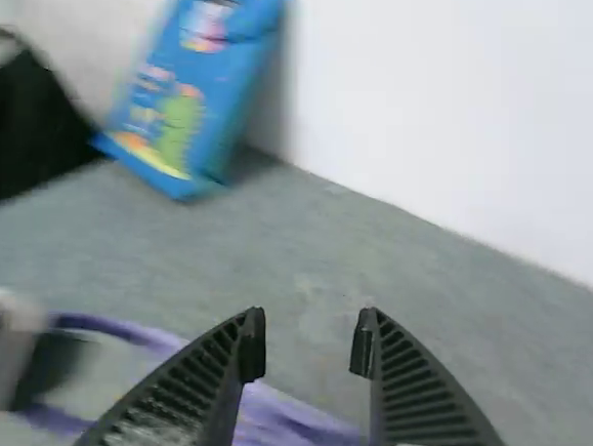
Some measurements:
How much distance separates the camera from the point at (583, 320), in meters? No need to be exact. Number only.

0.39

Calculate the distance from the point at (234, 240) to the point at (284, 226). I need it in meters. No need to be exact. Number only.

0.06

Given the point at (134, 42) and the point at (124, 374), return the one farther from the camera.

point at (134, 42)

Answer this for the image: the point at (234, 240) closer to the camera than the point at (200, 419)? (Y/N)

N

